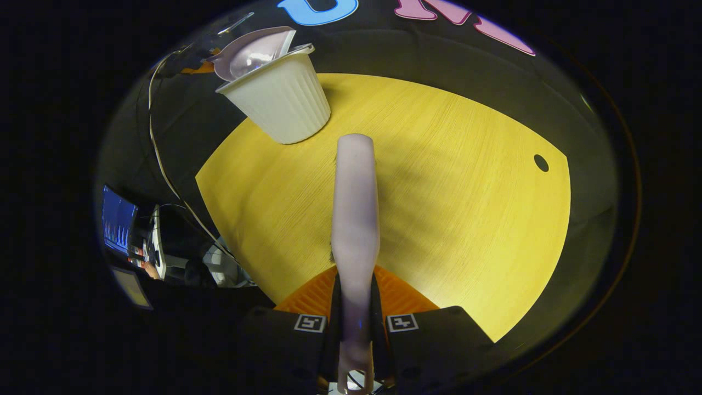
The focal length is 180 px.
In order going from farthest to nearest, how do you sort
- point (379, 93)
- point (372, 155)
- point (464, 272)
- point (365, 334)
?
point (379, 93)
point (464, 272)
point (372, 155)
point (365, 334)

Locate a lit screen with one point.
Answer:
(116, 225)

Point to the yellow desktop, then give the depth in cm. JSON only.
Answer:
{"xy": [439, 197], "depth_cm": 26.7}

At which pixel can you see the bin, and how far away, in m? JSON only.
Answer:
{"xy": [282, 102], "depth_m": 0.253}

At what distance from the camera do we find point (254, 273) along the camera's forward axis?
0.951ft

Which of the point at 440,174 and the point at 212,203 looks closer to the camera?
the point at 440,174

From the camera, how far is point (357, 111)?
0.387m

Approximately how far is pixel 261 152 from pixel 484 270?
0.569m

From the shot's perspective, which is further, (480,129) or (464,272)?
(480,129)

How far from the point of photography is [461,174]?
270mm

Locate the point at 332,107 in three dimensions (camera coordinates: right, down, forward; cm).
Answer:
(-5.5, -29.3, 41.4)

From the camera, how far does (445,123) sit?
12.52 inches

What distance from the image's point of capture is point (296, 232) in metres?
0.302

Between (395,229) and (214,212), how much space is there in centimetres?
46.2

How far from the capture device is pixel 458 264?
0.221 meters

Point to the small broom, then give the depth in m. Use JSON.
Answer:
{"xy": [355, 203], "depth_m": 0.125}

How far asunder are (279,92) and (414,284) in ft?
1.374

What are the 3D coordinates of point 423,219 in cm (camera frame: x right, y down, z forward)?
(11.2, 3.1, 26.1)

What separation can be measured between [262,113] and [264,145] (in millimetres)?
170

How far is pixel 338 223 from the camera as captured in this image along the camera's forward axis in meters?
0.122

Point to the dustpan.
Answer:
(249,50)

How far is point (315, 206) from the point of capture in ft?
1.024
